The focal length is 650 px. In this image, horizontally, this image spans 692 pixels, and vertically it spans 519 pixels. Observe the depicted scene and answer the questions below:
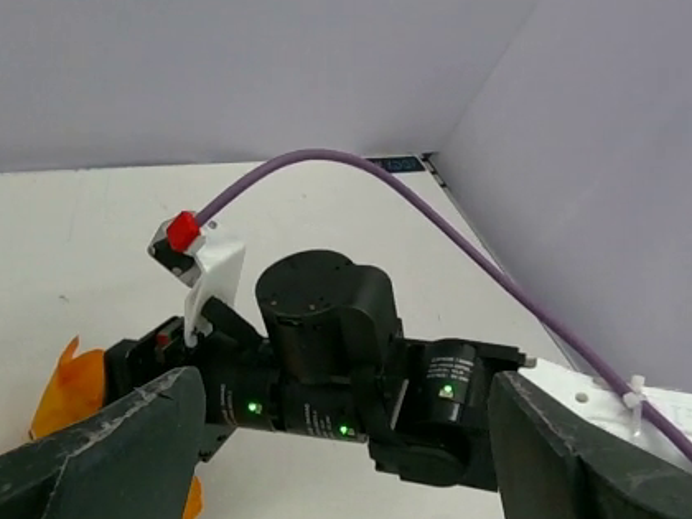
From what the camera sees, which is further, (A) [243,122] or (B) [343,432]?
(A) [243,122]

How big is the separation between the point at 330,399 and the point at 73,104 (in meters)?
0.479

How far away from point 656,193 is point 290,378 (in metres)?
0.626

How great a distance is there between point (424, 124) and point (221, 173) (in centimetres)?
34.1

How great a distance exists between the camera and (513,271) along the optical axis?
0.991 metres

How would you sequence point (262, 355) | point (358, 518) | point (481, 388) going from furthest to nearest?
1. point (358, 518)
2. point (262, 355)
3. point (481, 388)

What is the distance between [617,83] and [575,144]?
0.094 metres

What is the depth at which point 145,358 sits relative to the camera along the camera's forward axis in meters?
0.384

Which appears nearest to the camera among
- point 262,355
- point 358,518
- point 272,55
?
point 262,355

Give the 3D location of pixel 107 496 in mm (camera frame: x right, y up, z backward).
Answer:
(-36, -36, -97)

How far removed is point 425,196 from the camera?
0.999m

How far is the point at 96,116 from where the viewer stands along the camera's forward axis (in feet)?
2.329

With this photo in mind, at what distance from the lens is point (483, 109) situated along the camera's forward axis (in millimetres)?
1005

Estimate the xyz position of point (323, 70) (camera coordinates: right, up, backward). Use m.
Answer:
(-0.026, 0.231, -0.814)

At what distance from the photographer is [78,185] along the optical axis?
73.2cm

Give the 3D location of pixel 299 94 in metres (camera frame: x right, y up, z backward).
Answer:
(-0.058, 0.204, -0.829)

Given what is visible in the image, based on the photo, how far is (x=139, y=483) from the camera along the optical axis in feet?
0.360

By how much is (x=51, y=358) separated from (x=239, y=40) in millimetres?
384

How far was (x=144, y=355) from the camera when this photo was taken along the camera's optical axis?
383 mm

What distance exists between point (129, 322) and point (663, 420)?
0.497 meters

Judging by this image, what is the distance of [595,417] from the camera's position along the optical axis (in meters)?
0.332

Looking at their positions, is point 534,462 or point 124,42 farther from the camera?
point 124,42

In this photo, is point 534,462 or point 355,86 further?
point 355,86
